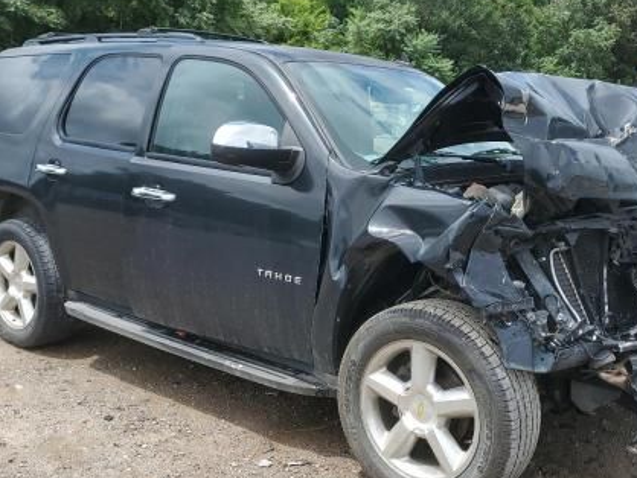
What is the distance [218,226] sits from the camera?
4021 mm

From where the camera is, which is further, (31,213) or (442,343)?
(31,213)

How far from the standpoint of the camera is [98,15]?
1482 inches

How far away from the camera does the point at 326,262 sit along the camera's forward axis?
363cm

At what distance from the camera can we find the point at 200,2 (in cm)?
3854

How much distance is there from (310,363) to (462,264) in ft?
3.28

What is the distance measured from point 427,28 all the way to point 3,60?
44531 mm

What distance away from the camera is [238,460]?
155 inches

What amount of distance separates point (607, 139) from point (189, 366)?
2.88m

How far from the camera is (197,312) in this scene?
4.24m

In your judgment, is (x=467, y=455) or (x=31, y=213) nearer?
(x=467, y=455)

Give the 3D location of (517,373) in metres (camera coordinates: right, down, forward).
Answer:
(0.75, 0.51, 3.14)

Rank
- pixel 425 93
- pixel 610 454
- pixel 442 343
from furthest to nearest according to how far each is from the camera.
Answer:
1. pixel 425 93
2. pixel 610 454
3. pixel 442 343

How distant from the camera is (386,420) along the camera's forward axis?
11.9 ft

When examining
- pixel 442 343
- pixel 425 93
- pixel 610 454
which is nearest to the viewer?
pixel 442 343

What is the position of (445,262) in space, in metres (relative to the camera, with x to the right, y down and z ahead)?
(0.48, 0.09, 3.17)

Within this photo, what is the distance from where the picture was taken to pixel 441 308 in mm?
3318

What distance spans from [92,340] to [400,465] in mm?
2869

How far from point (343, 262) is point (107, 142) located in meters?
1.83

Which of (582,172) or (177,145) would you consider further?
(177,145)

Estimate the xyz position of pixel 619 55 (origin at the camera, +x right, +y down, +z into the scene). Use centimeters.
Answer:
(1919, -1171, 5355)

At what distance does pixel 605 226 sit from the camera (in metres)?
3.55

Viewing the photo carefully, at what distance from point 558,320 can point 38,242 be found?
128 inches
